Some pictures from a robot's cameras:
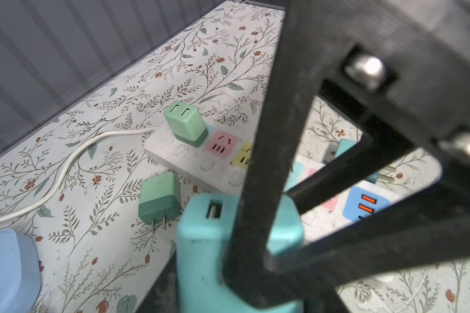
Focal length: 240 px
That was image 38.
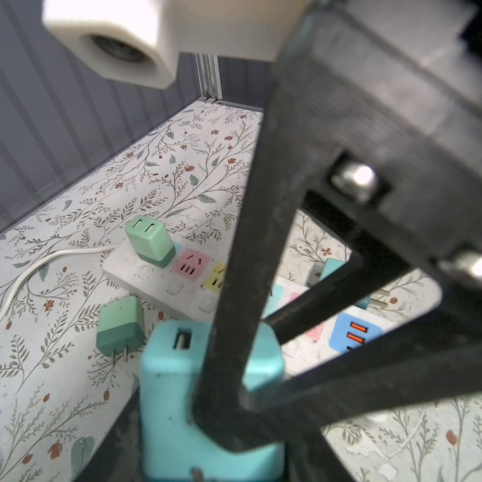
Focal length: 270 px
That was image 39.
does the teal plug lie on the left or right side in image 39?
Left.

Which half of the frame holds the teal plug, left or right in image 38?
Left.

